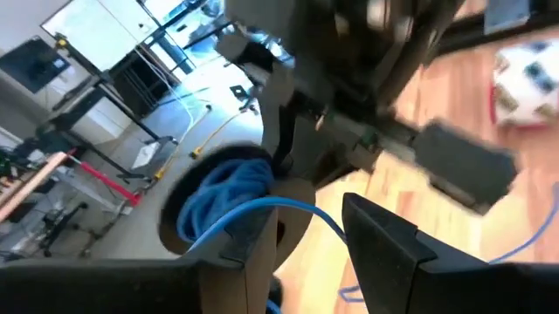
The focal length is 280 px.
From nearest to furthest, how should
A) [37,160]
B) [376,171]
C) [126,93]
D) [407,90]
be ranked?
[376,171]
[407,90]
[37,160]
[126,93]

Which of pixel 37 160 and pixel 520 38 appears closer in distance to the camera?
pixel 520 38

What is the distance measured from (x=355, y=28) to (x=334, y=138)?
5.2 cm

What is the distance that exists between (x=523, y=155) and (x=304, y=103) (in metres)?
0.295

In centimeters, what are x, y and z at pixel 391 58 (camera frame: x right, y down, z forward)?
(5.0, -4.7, 12.9)

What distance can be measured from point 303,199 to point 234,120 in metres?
2.773

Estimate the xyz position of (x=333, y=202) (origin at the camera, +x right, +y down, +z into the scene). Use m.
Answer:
(0.074, 0.062, 0.408)

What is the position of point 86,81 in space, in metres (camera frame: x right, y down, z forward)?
(-1.945, -0.782, 2.789)

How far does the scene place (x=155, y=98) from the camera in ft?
14.021

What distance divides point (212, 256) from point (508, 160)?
0.097 meters

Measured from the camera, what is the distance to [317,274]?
1.138 feet

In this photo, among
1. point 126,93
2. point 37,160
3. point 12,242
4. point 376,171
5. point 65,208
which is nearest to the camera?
point 376,171

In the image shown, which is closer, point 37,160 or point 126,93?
point 37,160

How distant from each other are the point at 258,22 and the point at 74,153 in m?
3.403

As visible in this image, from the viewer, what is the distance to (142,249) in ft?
7.118

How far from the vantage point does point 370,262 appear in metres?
0.080

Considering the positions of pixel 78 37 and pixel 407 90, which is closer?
pixel 407 90

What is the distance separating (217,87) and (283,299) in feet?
12.390

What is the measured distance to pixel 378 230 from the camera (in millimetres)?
73

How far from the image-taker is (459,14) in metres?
0.524

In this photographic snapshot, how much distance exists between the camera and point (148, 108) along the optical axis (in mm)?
4236

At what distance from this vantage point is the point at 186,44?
2.468 metres

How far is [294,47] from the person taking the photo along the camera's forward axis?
99 millimetres
